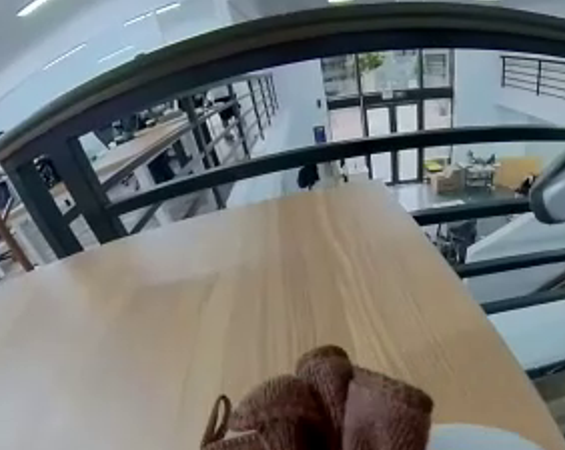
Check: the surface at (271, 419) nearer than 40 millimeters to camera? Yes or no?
No
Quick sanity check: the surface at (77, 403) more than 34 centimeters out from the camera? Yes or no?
No
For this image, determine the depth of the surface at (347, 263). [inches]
11.7 inches
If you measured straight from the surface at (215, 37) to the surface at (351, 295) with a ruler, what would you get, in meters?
0.441 meters
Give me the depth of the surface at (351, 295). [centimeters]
25.5 centimeters
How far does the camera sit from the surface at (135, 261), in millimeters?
423 millimeters
